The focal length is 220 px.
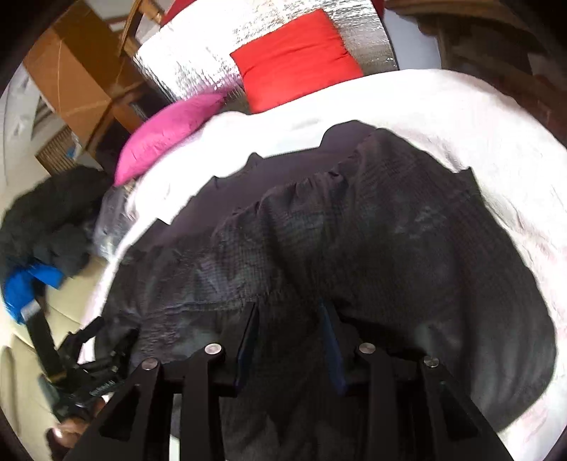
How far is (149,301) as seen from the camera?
190 mm

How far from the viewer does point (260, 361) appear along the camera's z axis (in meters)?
0.117

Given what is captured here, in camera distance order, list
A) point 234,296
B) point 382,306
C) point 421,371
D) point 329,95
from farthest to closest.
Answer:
1. point 329,95
2. point 234,296
3. point 382,306
4. point 421,371

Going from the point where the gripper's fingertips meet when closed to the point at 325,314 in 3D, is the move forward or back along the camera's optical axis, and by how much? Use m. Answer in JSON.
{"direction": "back", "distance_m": 0.026}

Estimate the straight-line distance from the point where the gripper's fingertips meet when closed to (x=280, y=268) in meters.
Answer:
0.028

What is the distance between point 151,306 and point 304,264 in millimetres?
161

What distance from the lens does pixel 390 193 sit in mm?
128

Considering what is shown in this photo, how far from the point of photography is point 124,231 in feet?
2.040

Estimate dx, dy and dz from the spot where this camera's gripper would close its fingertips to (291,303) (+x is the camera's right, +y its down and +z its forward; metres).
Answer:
(0.002, -0.004, 0.000)

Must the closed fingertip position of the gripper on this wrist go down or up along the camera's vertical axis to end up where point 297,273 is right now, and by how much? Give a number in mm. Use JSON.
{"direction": "up", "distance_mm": 21}

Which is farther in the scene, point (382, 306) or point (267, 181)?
point (267, 181)

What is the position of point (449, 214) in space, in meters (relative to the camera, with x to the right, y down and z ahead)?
(0.098, -0.021, 0.103)

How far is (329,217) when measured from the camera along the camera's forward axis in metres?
0.144

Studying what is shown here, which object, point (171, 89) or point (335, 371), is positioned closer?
point (335, 371)

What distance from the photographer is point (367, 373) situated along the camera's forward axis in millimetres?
62

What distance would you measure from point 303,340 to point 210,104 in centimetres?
76.7

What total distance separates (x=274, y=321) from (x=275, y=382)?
0.038 metres

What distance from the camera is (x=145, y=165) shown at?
1.840 feet

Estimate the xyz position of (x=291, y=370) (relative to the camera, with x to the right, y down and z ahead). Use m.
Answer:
(0.003, 0.067, 0.108)

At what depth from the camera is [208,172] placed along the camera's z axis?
45.4 centimetres

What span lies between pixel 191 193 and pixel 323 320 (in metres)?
0.442

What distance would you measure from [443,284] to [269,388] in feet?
0.363

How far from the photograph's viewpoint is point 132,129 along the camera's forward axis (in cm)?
68.5

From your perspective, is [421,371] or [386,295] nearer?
[421,371]

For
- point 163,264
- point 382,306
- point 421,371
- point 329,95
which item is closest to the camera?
point 421,371

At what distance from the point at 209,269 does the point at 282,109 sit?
0.491 meters

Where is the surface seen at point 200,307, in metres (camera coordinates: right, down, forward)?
(-0.065, 0.044, 0.153)
